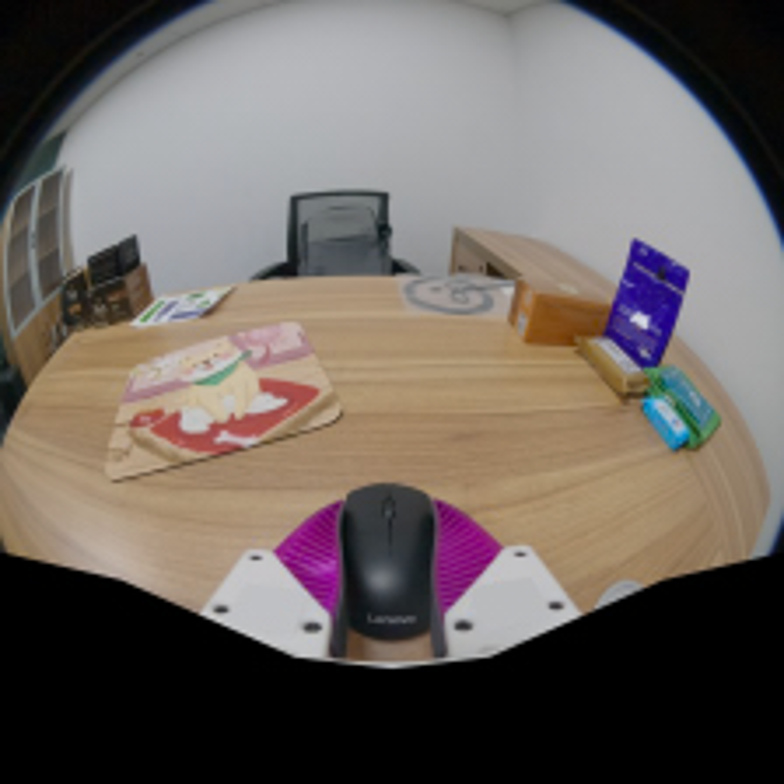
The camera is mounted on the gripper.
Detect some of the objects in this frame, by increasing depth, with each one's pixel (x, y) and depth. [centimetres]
- cartoon dog mouse pad: [215, 397]; 27.9 cm
- wooden desk organizer: [537, 316]; 37.4 cm
- black mesh office chair: [344, 232]; 104.1 cm

